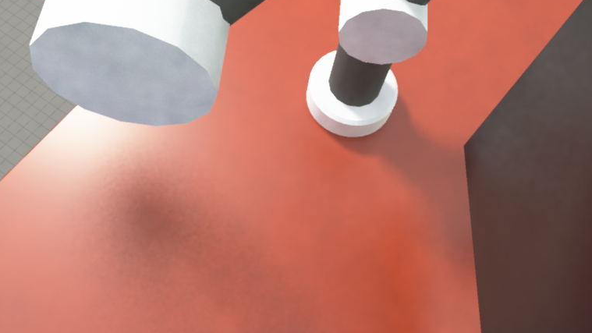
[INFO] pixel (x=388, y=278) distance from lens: 0.579 meters
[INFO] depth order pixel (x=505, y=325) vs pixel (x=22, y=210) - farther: pixel (x=22, y=210)
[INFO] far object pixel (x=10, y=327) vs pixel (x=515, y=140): pixel (x=10, y=327)
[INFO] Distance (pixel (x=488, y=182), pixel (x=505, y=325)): 0.119 meters
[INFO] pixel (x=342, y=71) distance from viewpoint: 0.577 meters
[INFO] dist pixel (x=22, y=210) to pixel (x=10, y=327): 0.113 meters
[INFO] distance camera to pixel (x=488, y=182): 0.485 meters
